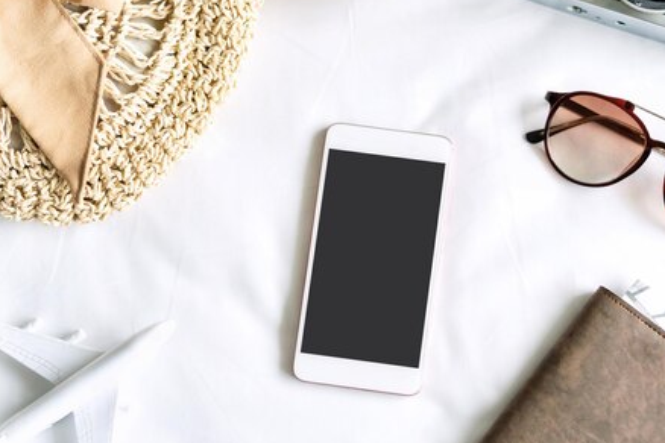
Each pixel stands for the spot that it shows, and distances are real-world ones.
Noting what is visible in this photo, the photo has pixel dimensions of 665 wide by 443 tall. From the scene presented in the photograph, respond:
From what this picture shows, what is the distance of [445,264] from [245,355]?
0.16 meters

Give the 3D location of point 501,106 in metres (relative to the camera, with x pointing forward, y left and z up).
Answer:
(0.67, -0.12, 0.08)

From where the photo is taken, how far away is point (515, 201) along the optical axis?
66 centimetres

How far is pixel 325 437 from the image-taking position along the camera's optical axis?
66 cm

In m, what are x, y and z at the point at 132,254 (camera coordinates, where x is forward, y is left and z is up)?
(0.68, 0.14, -0.02)

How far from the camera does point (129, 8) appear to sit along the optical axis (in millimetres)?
605

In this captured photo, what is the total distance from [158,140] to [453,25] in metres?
0.22

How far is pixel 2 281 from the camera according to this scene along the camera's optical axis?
2.25ft

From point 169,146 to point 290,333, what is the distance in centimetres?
16

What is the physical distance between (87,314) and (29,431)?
89mm

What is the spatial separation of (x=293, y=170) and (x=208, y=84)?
0.31ft

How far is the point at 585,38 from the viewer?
0.66m

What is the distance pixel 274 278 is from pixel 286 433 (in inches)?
4.3

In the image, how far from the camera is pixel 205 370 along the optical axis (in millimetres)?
670

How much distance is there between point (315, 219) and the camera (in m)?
0.67

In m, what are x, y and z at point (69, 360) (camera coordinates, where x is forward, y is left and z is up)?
(0.66, 0.18, -0.10)

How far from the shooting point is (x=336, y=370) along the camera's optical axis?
655 millimetres

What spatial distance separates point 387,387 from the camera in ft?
2.13
